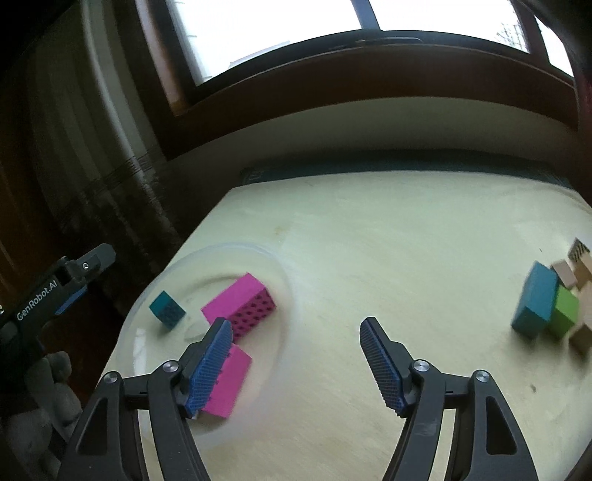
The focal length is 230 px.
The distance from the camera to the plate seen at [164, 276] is 26.8 cm.
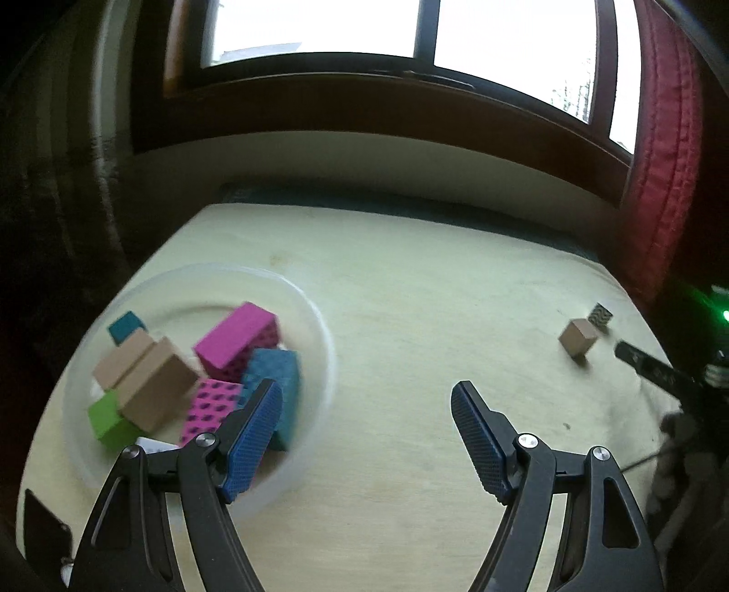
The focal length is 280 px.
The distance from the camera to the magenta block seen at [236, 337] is 17.8 cm.
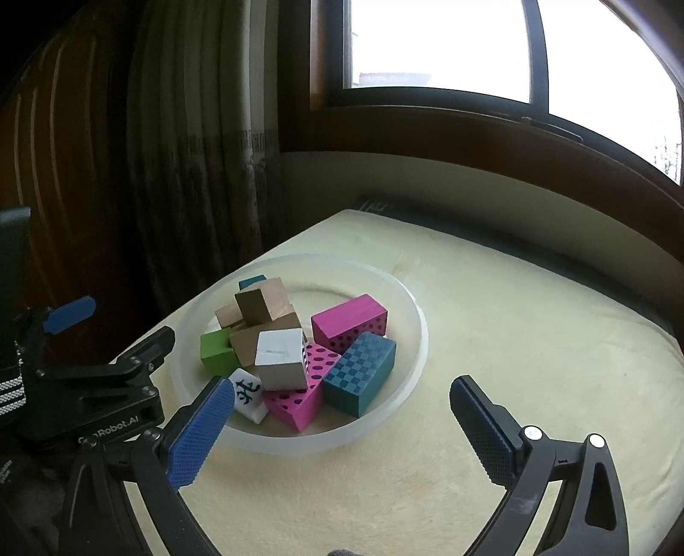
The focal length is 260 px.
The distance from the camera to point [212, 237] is 66.8 cm.
